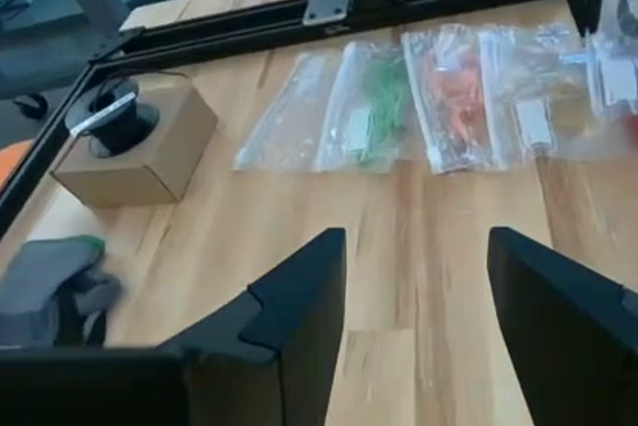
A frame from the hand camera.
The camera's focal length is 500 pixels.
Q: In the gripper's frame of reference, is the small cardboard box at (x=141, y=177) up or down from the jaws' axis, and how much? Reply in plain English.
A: The up/down move of the end effector in its own frame that lines it up with the small cardboard box at (x=141, y=177) is 9.6 centimetres down.
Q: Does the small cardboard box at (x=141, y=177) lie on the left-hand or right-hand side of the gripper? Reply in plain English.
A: Horizontally, the small cardboard box at (x=141, y=177) is offset from the gripper to the left.
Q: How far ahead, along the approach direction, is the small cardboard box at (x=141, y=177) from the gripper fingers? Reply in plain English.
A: Counting only the direction the gripper points, the small cardboard box at (x=141, y=177) is ahead of the jaw tips by 29.3 centimetres.
